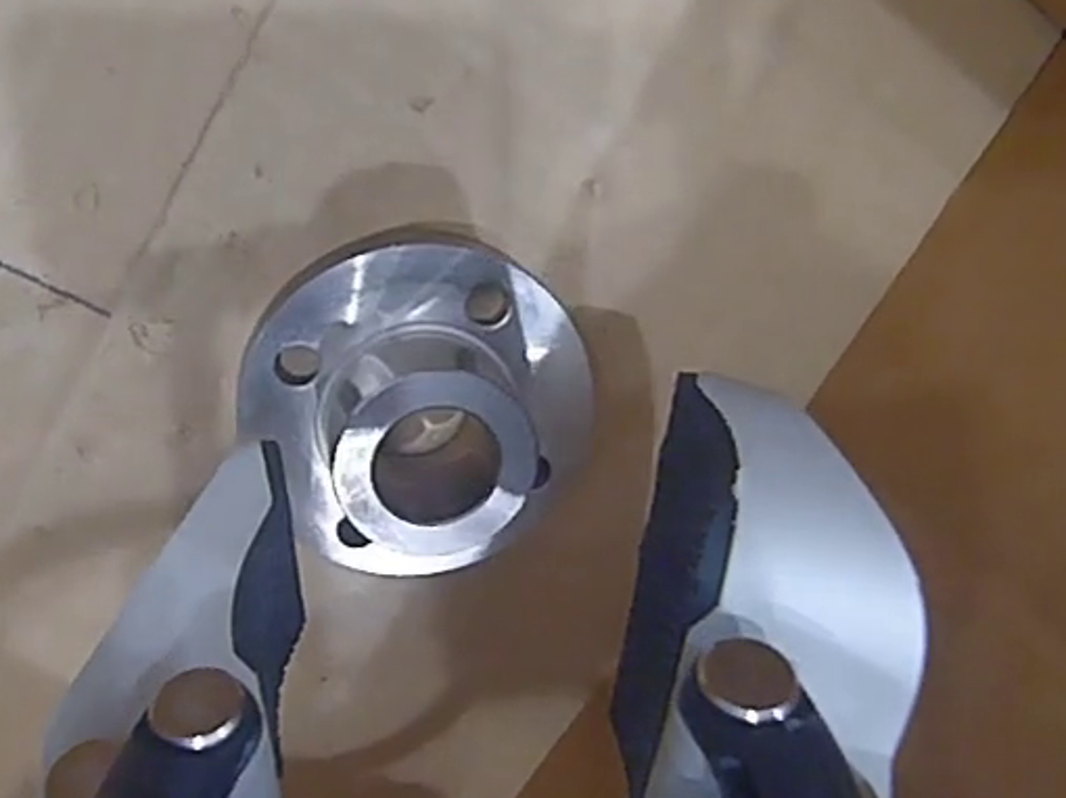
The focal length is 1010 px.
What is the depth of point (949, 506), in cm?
14.8
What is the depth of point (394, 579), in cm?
17.9
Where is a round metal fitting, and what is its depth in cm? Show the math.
Location: (423, 385)
Edges: (334, 256), (506, 545)
Span in pixels = sqrt((506 - 334)^2 + (545 - 256)^2) = 336 px
True span ≈ 5.5 cm
Depth = focal length * true span / span in pixels = 1010 * 5.5 / 336 = 16.5 cm
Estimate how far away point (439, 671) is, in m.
0.19
